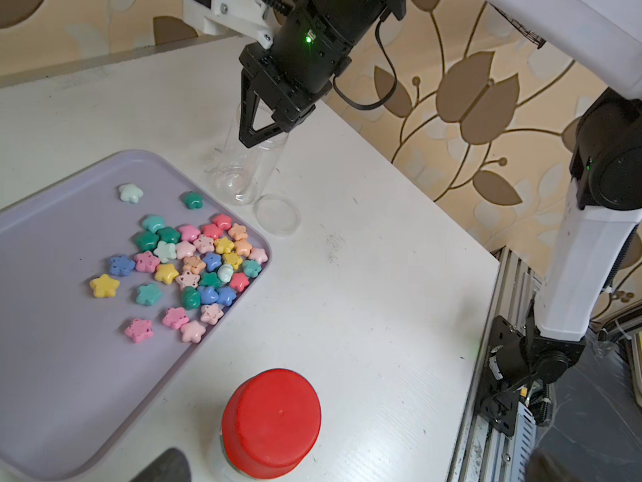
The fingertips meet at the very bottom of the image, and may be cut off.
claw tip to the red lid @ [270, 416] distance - 163 mm
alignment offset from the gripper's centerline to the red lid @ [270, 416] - 62 mm to the left, then 103 mm down
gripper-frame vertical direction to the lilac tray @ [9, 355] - down
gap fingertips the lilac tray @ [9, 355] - 352 mm
